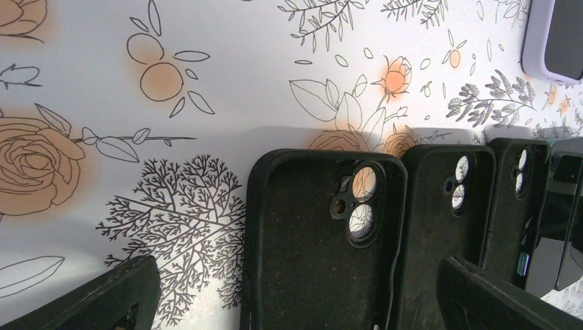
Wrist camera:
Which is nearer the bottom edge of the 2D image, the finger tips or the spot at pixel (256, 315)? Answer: The spot at pixel (256, 315)
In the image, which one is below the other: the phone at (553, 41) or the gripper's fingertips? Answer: The gripper's fingertips
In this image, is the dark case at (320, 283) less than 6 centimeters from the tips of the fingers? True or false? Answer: True
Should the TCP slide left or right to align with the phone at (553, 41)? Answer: right
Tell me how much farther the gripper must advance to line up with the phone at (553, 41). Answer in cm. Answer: 13.6
